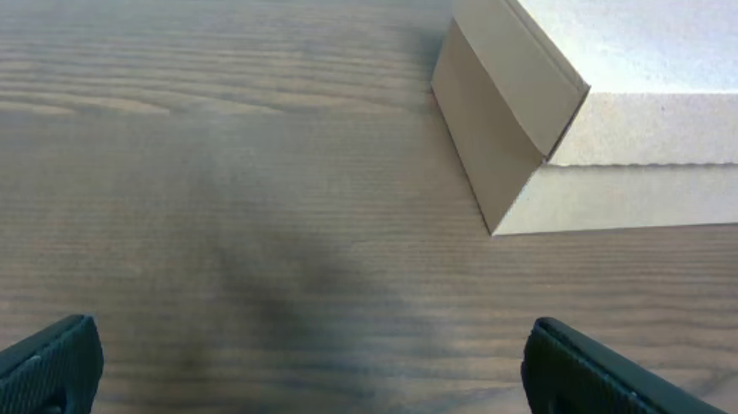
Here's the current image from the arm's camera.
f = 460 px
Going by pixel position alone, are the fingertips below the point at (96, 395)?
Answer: no
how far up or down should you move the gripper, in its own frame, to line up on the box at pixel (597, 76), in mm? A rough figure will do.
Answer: up 29 millimetres
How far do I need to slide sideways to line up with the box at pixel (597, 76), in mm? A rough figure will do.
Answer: right 115 millimetres
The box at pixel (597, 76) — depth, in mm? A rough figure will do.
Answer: 181 millimetres
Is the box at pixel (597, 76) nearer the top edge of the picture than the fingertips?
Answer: yes
